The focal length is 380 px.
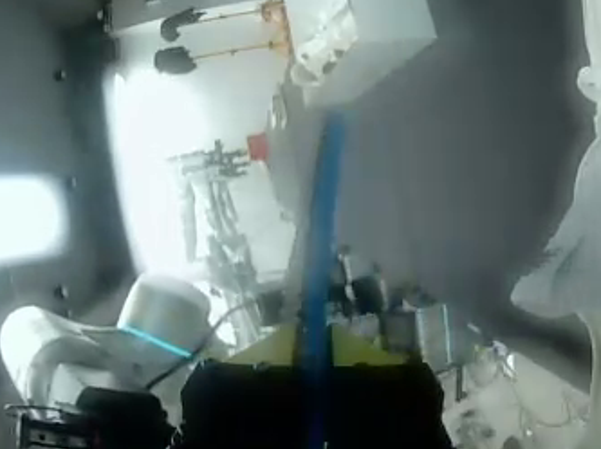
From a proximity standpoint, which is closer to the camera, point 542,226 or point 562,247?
point 562,247

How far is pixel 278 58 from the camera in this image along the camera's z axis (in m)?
4.56

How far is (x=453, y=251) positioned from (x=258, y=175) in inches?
163.44

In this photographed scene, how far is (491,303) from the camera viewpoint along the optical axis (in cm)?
40.4

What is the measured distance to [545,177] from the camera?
0.27 m

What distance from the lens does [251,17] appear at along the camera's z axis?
4479 millimetres

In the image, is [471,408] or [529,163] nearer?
[529,163]

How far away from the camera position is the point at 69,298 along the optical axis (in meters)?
3.51

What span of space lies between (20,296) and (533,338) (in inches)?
140.30

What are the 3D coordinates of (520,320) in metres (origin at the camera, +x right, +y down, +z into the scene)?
(0.232, 0.108, 0.350)

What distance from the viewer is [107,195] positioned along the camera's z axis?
4.40 m

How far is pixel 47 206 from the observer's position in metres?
3.22

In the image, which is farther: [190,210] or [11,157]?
[11,157]

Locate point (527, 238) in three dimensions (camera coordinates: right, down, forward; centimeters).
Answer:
(21.5, 1.8, 31.7)

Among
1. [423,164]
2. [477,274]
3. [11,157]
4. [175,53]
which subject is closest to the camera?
[477,274]

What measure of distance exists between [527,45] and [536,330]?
0.896ft

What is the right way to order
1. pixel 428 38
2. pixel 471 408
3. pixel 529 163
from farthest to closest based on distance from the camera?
1. pixel 471 408
2. pixel 428 38
3. pixel 529 163

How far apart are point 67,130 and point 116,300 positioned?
7.064 feet

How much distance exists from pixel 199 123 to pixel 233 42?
3.817 ft

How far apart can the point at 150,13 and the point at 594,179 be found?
5392 mm

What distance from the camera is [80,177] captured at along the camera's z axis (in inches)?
153.85

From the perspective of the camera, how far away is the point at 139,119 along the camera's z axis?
4.38 m

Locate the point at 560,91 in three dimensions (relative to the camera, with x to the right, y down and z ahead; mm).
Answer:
(200, -98, 230)
